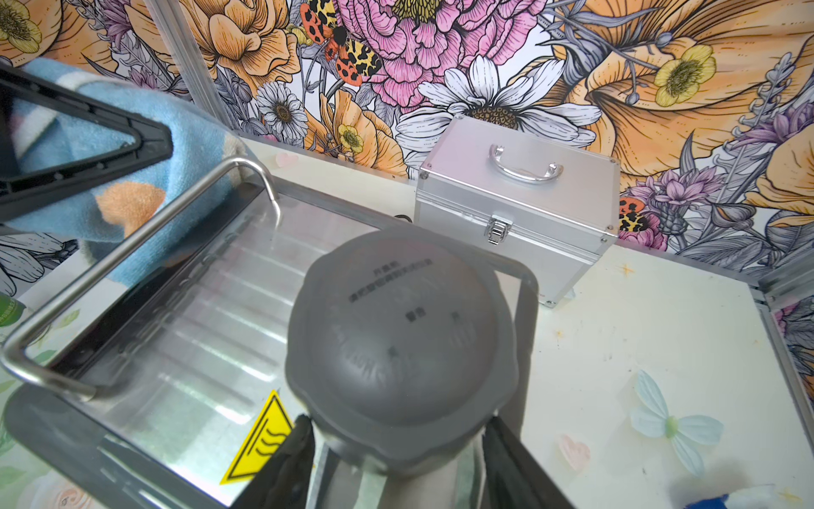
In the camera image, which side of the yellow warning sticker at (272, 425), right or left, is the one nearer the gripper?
right
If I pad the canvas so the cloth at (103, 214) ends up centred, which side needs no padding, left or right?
right
